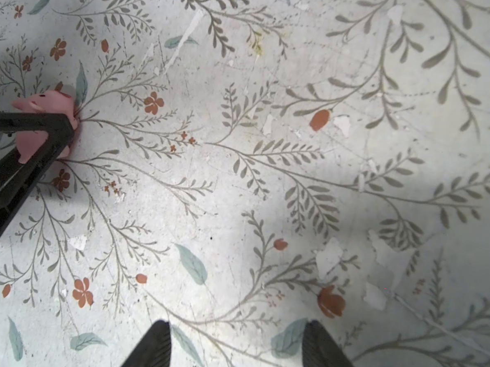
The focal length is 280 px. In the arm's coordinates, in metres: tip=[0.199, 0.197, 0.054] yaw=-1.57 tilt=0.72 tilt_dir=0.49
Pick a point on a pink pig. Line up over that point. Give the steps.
Pink pig: at (52, 102)
Going straight down, the gripper lands at: (269, 301)
Offset right in the picture ≈ -0.142 m
Offset up in the picture ≈ 0.111 m
Picture right, in the arm's axes = (cos(yaw), sin(yaw)) = (cos(-1.57), sin(-1.57)) = (0.001, -1.000)
Picture up, in the arm's axes = (-sin(yaw), cos(yaw)) = (1.000, 0.001)
Move = offset right × picture right + offset up × picture up = -0.142 × (0.001, -1.000) + 0.111 × (1.000, 0.001) = (0.111, 0.142) m
New position = tip + move = (0.199, 0.197) + (0.111, 0.142) = (0.310, 0.339) m
Length of the move = √(0.111² + 0.142²) = 0.180 m
Lined up already (within 0.02 m)? 0.180 ≥ 0.02, so no
